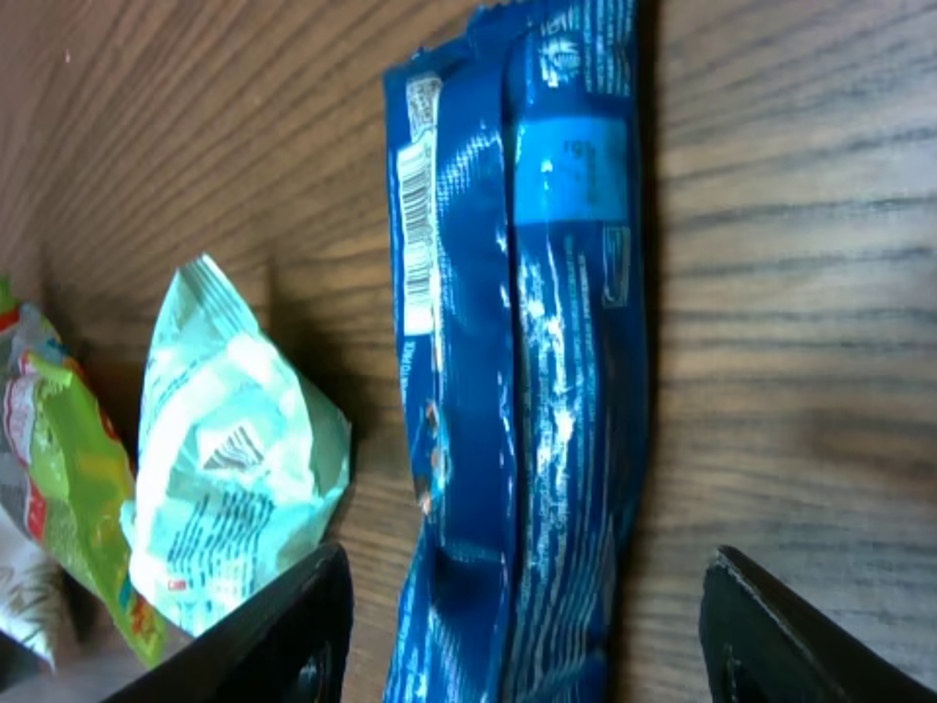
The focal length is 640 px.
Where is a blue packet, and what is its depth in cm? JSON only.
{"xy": [514, 168], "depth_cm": 10.8}
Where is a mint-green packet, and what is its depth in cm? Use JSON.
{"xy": [244, 436], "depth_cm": 17.0}
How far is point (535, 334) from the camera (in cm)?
10.9
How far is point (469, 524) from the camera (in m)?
0.113
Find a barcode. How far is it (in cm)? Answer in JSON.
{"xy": [418, 215], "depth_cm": 11.8}
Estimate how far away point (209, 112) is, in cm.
21.6
